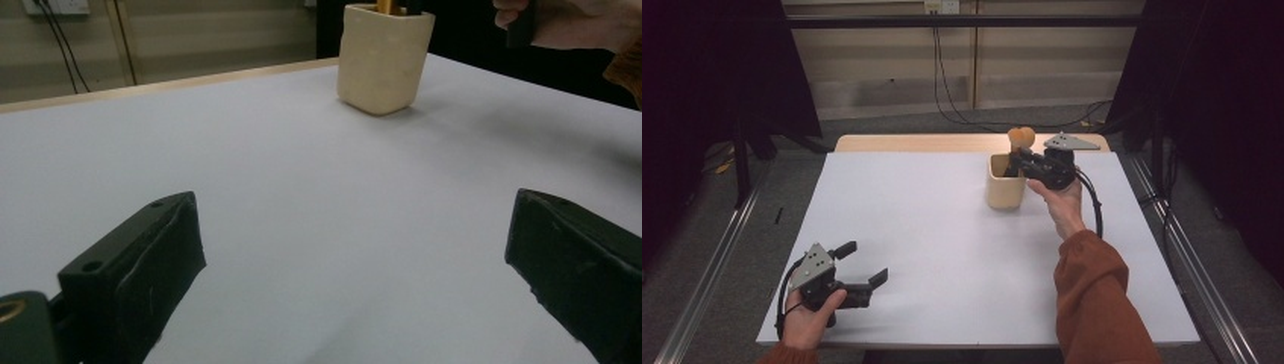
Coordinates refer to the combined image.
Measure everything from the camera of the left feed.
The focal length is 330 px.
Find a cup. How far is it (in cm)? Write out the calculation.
Location: (386, 57)
Endpoints: (339, 52), (425, 62)
Span in pixels = sqrt((425 - 339)**2 + (62 - 52)**2) = 87 px
Real span ~ 9.9 cm
Depth = focal length * real span / span in pixels = 330 * 9.9 / 87 = 37.6 cm
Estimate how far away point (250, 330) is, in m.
0.161
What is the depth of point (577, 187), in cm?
29.6
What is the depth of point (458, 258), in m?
0.211
